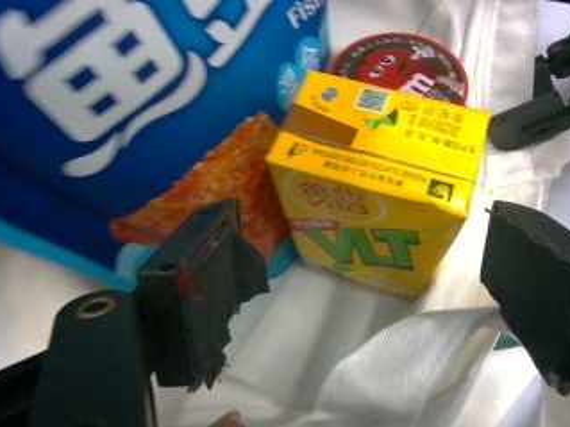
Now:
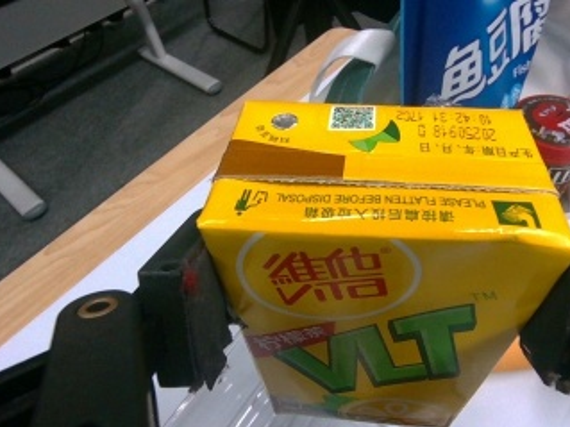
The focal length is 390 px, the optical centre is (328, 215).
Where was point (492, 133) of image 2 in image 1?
moved
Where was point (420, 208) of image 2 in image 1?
moved
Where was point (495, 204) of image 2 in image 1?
moved
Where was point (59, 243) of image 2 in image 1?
out of view
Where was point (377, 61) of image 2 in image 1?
out of view
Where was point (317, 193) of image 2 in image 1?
moved
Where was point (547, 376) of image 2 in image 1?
on the gripper
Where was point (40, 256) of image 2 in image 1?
out of view
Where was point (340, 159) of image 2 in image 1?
moved
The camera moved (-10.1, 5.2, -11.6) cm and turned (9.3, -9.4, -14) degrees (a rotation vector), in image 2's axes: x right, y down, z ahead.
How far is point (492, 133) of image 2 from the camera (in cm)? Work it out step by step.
Match in image 1: it moved, so can't triangulate
Depth ≈ 8.7 cm
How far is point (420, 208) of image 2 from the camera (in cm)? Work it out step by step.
Match in image 1: it moved, so can't triangulate
Depth ≈ 7.3 cm
